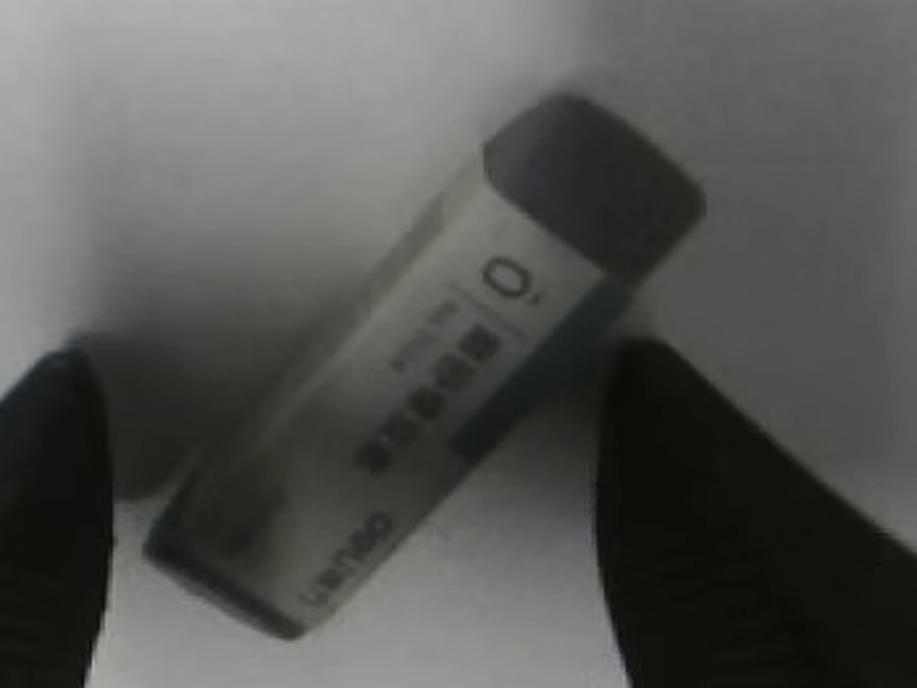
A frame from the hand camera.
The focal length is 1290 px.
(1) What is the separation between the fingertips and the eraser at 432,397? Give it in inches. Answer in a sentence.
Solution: The gap between the jaw tips and the eraser at 432,397 is about 0.5 in.
